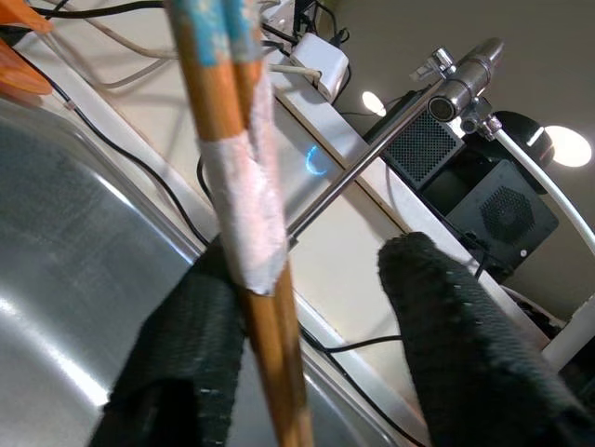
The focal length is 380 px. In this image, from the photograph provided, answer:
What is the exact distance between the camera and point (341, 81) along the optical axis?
477 mm

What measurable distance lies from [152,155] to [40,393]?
0.960 feet

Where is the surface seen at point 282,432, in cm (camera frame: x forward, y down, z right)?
(10.9, 6.4, -0.5)

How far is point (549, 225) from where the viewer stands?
1.896 feet

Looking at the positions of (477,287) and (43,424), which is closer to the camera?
(477,287)

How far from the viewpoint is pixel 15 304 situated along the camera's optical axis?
357 mm

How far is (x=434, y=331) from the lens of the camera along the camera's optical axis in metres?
0.072

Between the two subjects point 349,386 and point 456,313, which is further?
point 349,386

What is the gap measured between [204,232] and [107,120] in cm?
19.4

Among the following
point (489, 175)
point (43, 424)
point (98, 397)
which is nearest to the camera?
point (43, 424)

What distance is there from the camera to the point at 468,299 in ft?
0.230

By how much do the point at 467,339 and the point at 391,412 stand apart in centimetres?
51.6

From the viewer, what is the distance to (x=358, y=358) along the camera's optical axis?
51.5 centimetres

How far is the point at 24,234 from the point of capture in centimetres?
35.2

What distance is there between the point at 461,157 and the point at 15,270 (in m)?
0.622

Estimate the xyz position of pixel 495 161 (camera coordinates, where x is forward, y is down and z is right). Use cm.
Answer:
(57.4, -8.6, 30.6)

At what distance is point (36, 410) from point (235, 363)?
14.57 inches

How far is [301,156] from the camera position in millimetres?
510

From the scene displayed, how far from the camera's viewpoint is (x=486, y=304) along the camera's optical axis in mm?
69

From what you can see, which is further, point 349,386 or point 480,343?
point 349,386

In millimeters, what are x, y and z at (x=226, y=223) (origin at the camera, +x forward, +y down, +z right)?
(66, 1, -13)

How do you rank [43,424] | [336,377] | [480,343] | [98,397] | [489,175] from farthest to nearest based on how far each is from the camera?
[489,175] > [336,377] > [98,397] > [43,424] > [480,343]

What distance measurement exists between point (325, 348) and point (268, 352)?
433mm
